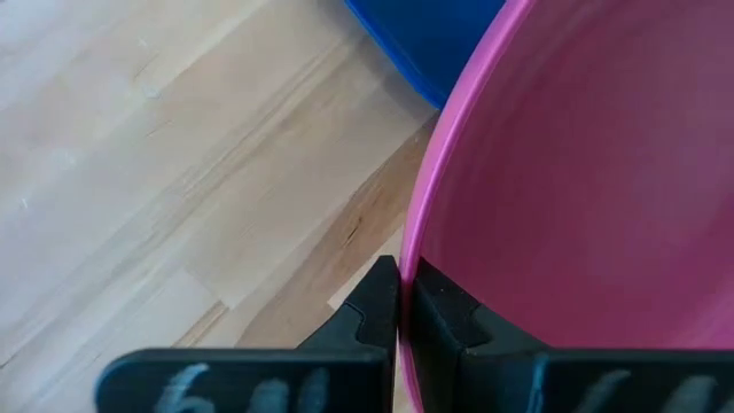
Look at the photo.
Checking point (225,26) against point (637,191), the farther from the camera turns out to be point (225,26).
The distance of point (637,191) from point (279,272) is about 21.2cm.
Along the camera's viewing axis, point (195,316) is 24.9cm out.
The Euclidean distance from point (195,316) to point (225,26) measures 19.4cm.
